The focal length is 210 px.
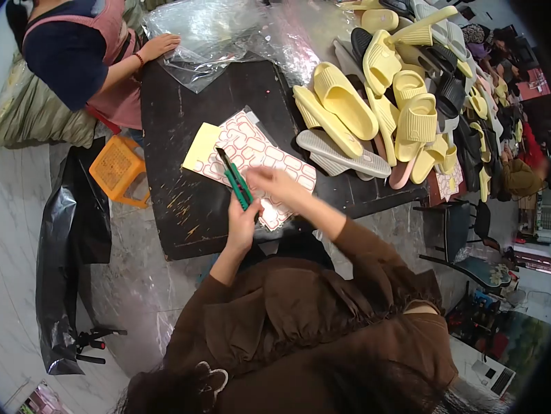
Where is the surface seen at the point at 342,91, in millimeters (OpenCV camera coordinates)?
(187, -308, 491)

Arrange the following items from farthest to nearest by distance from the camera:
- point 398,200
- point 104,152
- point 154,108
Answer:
point 104,152
point 398,200
point 154,108

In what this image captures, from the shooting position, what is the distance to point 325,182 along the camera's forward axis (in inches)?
23.83

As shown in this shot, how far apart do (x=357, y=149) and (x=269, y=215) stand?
292 mm

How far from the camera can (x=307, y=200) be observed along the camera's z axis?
391mm

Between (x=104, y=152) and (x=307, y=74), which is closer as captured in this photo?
(x=307, y=74)

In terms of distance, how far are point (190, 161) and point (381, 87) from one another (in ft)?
1.80

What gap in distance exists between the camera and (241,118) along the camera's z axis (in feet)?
1.76

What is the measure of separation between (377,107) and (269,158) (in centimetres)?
32.1

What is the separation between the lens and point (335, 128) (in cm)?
49.1

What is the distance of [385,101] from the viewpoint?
1.493 ft

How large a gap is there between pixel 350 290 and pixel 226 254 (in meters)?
0.24

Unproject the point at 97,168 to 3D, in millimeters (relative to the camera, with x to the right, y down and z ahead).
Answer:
(-949, -208, 818)

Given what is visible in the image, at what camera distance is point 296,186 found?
39.4cm

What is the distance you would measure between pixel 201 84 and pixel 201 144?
0.638 feet

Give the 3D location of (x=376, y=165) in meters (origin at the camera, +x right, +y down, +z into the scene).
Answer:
(0.283, -0.114, 0.534)

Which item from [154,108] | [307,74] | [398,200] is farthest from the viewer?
[398,200]

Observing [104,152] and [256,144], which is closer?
[256,144]

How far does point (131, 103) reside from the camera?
58.3 centimetres

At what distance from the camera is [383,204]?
656 millimetres

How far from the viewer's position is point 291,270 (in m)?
0.27

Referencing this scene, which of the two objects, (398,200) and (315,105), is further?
(398,200)

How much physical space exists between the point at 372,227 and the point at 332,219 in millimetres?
1410
